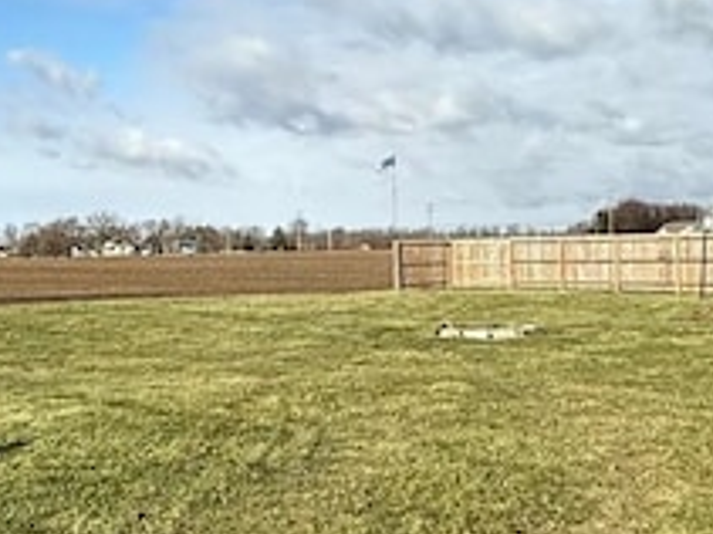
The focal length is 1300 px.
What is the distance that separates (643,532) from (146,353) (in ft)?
36.5

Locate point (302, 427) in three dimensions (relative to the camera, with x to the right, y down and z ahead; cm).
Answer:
(-45, 128, 1047)

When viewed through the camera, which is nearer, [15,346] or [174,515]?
[174,515]

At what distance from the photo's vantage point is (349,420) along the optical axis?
10.9m

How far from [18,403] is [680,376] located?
7.04 meters

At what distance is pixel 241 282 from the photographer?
5182cm

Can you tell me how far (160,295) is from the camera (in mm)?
40005

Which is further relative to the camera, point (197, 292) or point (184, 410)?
point (197, 292)

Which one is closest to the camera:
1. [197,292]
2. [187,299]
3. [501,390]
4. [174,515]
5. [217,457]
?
[174,515]

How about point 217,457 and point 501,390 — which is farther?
point 501,390

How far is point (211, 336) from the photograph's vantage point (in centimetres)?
2073

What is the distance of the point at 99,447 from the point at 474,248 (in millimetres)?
31011

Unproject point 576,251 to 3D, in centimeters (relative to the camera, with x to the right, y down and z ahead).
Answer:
(608, -47, 3729)

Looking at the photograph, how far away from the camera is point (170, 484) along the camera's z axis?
8177mm

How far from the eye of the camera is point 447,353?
17.1m

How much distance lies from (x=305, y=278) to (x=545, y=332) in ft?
106

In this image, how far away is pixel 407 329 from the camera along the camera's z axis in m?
22.1

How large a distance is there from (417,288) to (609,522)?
32.2 metres

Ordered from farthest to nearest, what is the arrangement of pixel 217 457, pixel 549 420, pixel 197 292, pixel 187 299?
pixel 197 292, pixel 187 299, pixel 549 420, pixel 217 457

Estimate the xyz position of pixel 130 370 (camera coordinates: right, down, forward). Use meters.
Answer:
(-2.67, 1.20, 15.08)

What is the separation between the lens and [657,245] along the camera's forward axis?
114ft

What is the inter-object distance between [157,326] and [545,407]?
41.6 ft

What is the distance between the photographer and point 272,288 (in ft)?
145
